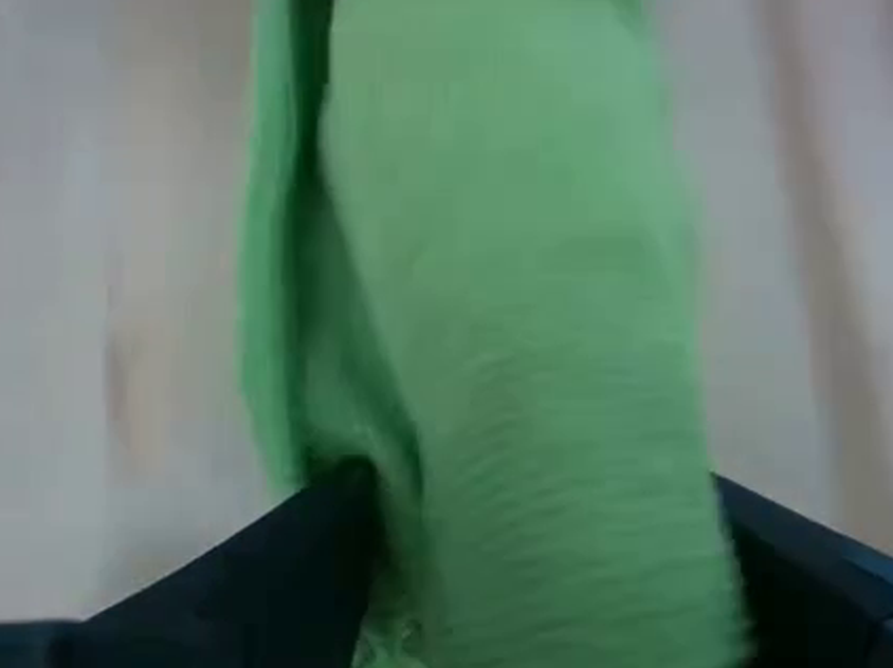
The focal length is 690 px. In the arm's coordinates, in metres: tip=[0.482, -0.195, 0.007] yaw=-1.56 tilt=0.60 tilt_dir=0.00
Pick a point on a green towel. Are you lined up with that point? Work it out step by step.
Green towel: at (470, 267)
Where the gripper would land if lowered straight down: (505, 487)
Offset right in the picture ~ -0.006 m
Offset up in the picture ~ 0.026 m
Picture right, in the arm's axes = (cos(yaw), sin(yaw)) = (cos(-1.56), sin(-1.56)) = (0.011, -1.000)
Picture up, in the arm's axes = (-sin(yaw), cos(yaw)) = (1.000, 0.011)
Move = offset right * picture right + offset up * picture up = -0.006 * (0.011, -1.000) + 0.026 * (1.000, 0.011) = (0.026, 0.006) m
Goal = tip + move = (0.482, -0.195) + (0.026, 0.006) = (0.508, -0.189) m
Length of the move = sqrt(0.026**2 + 0.006**2) = 0.027 m
Lined up (within 0.02 m)? 0.027 >= 0.02, so no
